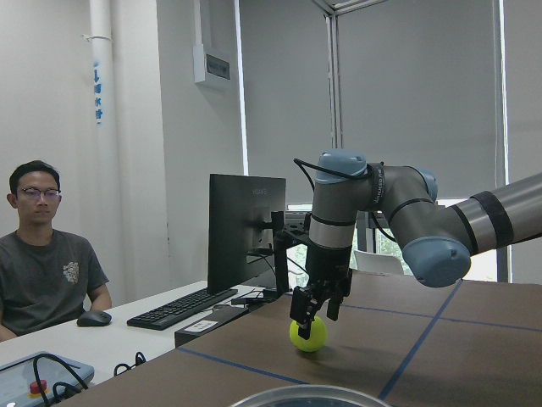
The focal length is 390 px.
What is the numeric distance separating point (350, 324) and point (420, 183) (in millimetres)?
388

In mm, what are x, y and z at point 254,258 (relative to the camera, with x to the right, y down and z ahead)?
(-52, 165, 1225)

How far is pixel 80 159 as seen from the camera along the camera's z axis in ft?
8.447

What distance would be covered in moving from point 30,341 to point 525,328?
4.071 feet

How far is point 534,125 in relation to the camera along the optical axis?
210.5 centimetres

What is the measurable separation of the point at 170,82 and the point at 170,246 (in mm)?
995

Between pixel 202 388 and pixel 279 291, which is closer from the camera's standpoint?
pixel 202 388

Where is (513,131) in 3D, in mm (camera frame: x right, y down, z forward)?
(1336, -409, 2160)

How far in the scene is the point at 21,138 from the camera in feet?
7.538

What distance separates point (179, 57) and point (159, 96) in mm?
335

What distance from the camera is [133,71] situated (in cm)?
242.7

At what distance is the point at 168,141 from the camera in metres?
2.366

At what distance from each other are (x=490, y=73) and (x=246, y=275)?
1.978 metres

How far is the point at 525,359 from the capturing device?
648 mm

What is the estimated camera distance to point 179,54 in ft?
8.134

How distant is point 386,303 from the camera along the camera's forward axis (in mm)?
983

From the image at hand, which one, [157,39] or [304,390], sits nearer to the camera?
[304,390]

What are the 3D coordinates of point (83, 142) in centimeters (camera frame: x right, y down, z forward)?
(-123.2, -40.9, 257.9)

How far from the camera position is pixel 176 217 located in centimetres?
240.8

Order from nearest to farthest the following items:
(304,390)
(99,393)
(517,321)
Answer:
(304,390)
(99,393)
(517,321)

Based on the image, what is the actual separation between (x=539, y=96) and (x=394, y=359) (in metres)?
2.051

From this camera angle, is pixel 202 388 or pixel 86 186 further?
pixel 86 186

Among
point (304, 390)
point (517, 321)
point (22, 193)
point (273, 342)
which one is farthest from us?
point (22, 193)
